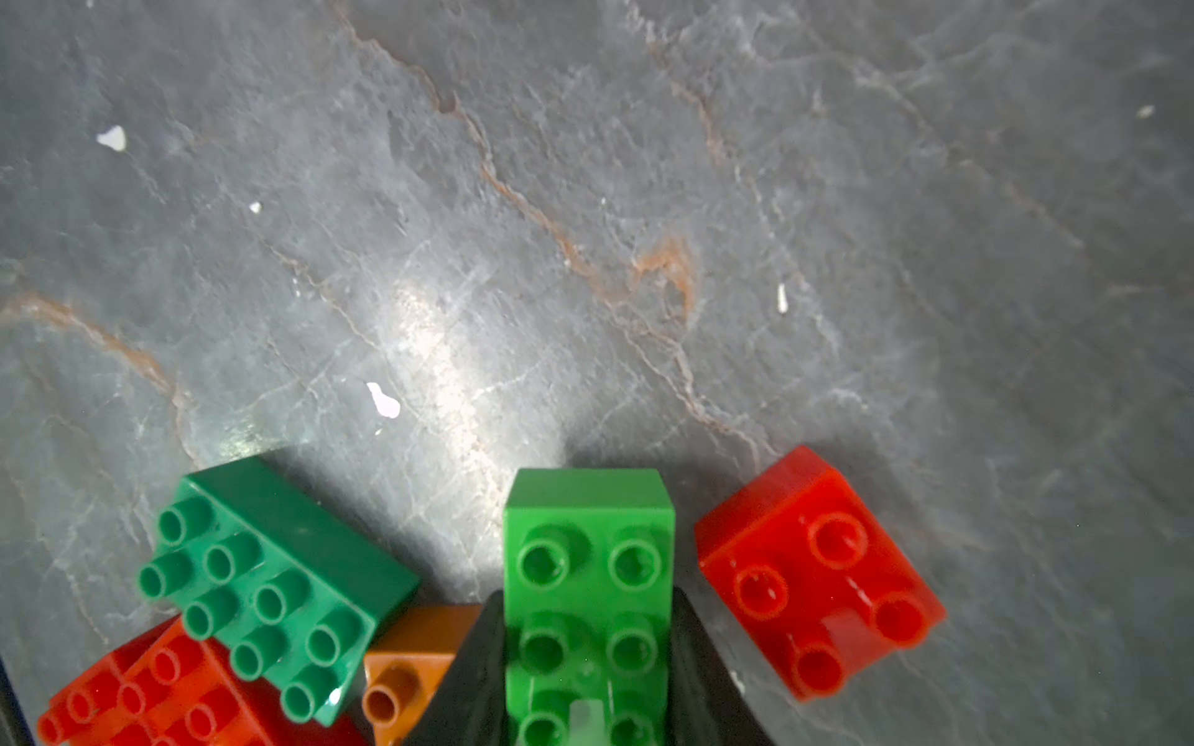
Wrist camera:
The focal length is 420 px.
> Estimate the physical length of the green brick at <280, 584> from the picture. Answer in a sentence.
The real-world length of the green brick at <280, 584> comes to approximately 2.4 in.
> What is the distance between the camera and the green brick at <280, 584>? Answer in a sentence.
As far as I can tell, the green brick at <280, 584> is 3.9 in from the camera.
